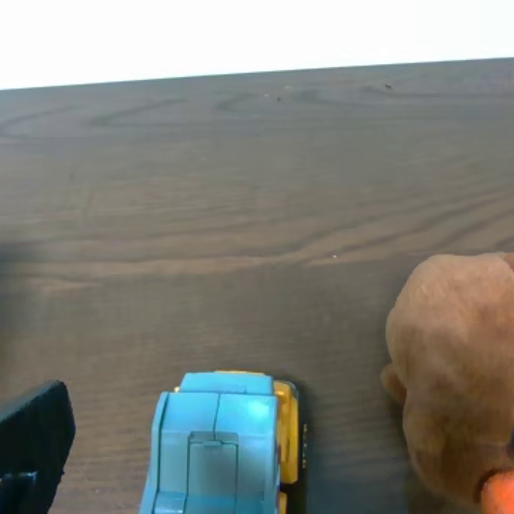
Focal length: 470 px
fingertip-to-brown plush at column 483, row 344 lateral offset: Right by 76 mm
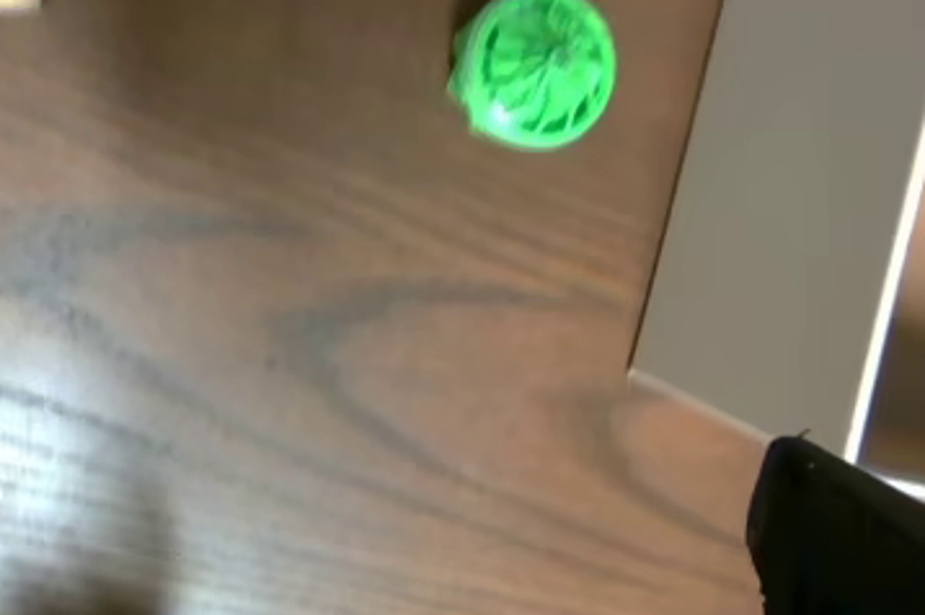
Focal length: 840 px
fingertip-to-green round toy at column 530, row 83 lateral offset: Right by 61 mm
